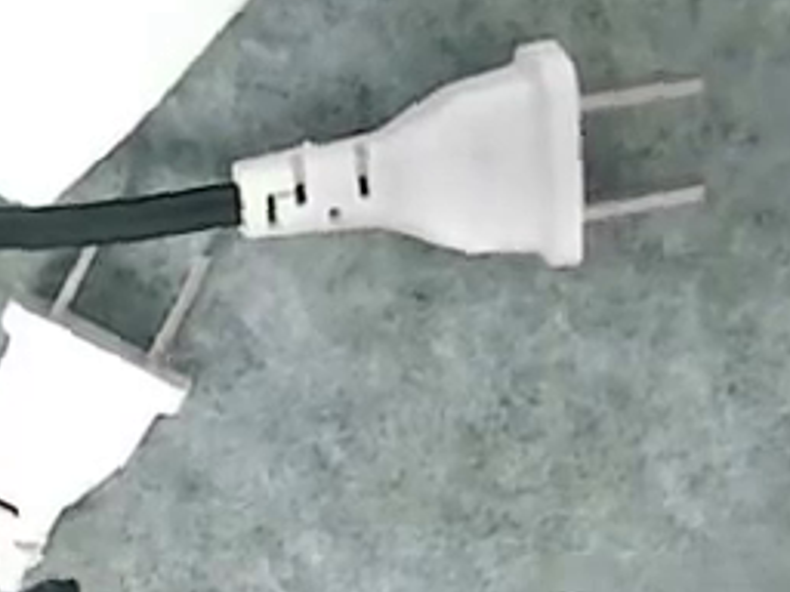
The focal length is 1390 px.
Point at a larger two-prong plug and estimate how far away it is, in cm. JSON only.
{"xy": [464, 177], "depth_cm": 15.8}
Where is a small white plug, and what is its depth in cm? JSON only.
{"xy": [63, 423], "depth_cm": 16.9}
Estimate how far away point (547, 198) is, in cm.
15.8
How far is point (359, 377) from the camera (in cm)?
17.7
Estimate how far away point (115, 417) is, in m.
0.169
